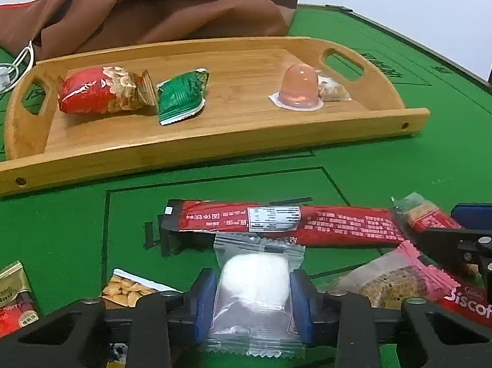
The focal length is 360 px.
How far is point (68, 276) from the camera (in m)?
0.17
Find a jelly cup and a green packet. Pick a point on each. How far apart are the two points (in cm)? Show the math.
Jelly cup: at (299, 89), depth ≈ 32.3 cm
Green packet: at (180, 99), depth ≈ 28.9 cm
Gap across the image ≈ 10.4 cm
Depth gap = 32.3 - 28.9 = 3.4 cm
Distance = √(gap across the image² + depth gap²) = √(10.4² + 3.4²) = 10.9 cm
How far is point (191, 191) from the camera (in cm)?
23.9
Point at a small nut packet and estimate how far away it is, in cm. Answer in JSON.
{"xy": [333, 89], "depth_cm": 34.3}
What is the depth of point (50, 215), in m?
0.21
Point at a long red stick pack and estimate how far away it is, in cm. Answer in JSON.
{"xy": [282, 219], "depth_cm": 19.5}
